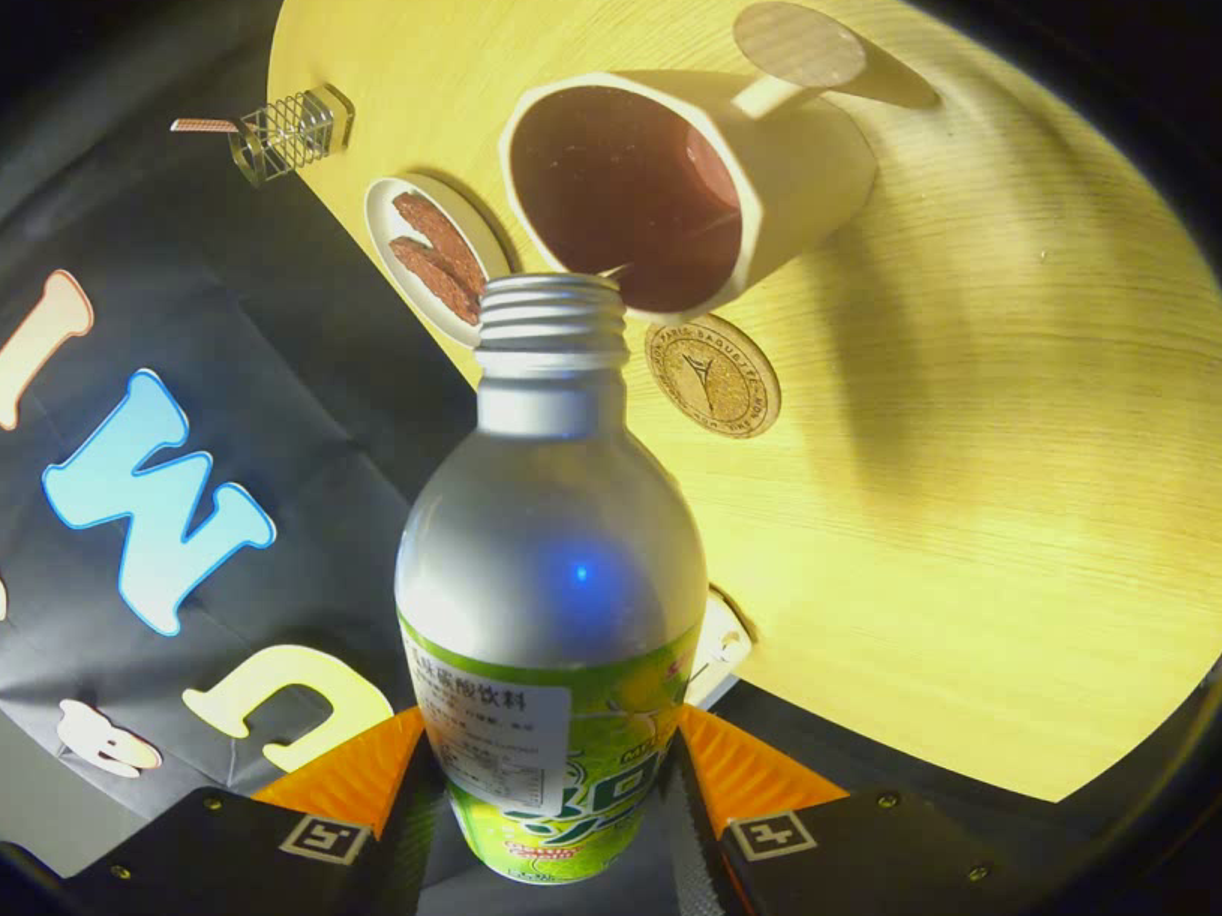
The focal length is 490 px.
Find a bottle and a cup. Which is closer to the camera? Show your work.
Bottle: at (548, 580), depth ~ 7.6 cm
Cup: at (661, 218), depth ~ 14.3 cm
Depths: 7.6 < 14.3
Closer to the camera: bottle
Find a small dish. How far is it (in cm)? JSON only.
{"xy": [389, 225], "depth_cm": 37.6}
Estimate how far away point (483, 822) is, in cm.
10.7
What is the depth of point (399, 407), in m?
0.620
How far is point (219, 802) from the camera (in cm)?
6.4
